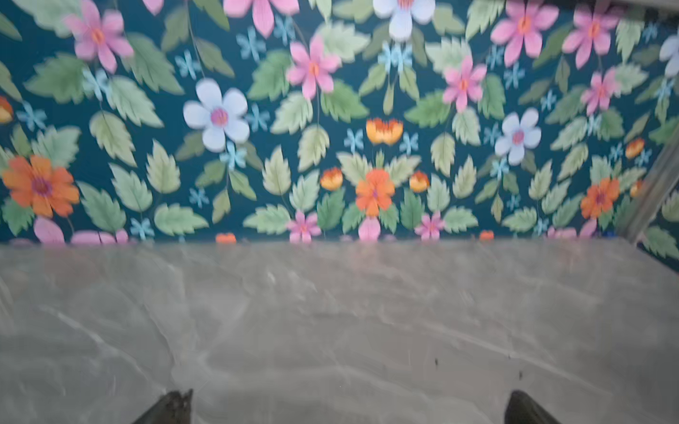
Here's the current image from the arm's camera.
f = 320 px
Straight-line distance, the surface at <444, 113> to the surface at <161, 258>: 484 millimeters.
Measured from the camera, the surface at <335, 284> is 458 millimeters away.
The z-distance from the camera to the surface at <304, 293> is 439 millimeters.
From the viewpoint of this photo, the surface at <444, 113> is 526 millimeters away.
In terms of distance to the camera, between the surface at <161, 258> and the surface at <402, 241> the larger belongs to the surface at <402, 241>.
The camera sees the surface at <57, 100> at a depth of 427 millimeters.
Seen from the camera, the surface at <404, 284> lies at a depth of 472 millimeters.
